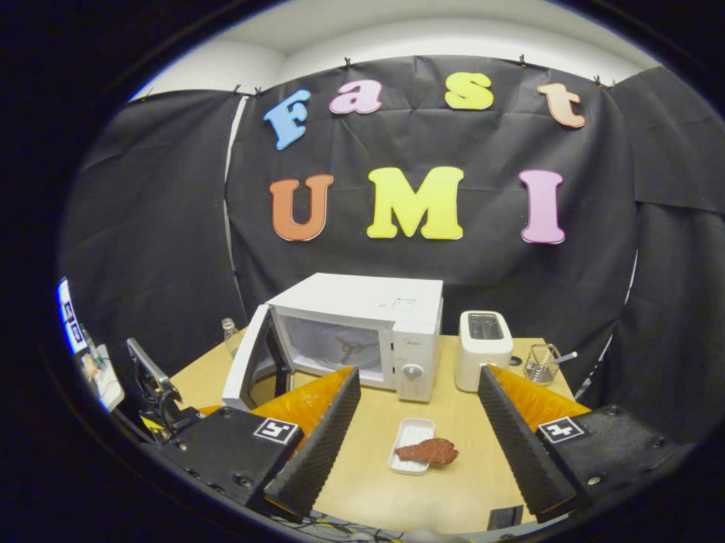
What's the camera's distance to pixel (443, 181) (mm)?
793

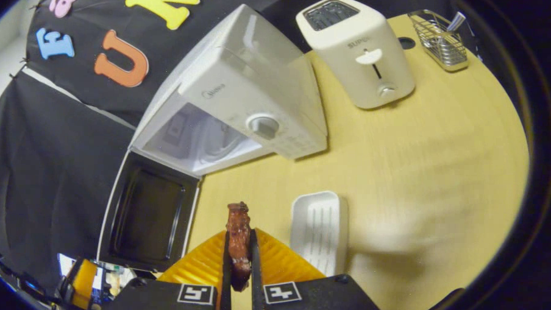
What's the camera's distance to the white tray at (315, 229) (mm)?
269

